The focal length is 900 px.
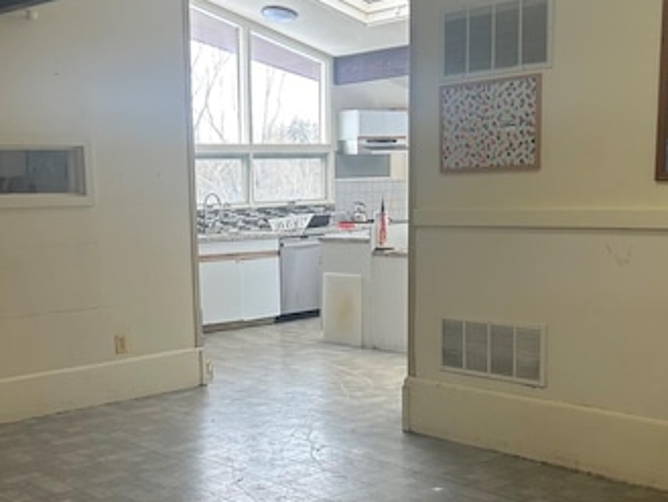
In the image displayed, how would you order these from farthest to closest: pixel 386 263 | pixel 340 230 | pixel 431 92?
pixel 340 230, pixel 386 263, pixel 431 92

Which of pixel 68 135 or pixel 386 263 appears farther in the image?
pixel 386 263

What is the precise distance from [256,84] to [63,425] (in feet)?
17.4

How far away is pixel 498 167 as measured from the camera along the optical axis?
179 inches

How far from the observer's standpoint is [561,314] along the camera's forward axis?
4.33 meters

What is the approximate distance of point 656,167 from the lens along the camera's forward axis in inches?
157

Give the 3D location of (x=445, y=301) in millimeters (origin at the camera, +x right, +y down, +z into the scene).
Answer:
(584, 273, 4806)

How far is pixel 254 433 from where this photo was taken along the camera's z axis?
4854mm

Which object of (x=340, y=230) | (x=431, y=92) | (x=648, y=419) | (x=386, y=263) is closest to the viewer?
(x=648, y=419)

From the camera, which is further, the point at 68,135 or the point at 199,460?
the point at 68,135

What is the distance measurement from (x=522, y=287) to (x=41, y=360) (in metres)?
2.86

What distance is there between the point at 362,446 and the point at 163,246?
2.09 meters

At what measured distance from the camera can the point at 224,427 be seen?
4981 millimetres

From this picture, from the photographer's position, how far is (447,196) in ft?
15.6

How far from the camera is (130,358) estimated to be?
225 inches

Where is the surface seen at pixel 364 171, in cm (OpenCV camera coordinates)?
(33, -89, 1042)

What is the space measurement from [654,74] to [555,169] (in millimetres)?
594

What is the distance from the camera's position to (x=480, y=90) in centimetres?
458

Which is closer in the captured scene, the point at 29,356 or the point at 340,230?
the point at 29,356

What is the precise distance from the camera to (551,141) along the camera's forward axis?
4.34 m

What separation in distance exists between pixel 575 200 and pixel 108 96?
9.69 ft

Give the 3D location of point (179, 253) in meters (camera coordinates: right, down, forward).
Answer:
(-1.04, 0.01, 6.01)

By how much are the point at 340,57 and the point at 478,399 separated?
627 centimetres
